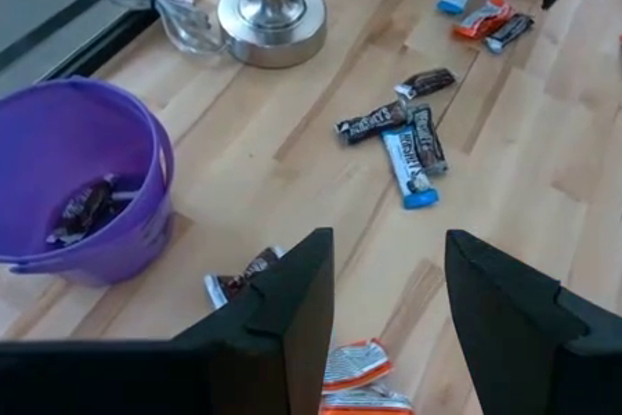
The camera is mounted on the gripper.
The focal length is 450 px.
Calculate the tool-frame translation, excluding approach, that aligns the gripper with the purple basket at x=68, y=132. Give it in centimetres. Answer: Left by 25 centimetres / down by 4 centimetres
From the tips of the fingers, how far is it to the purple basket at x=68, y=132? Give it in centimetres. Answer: About 37 centimetres
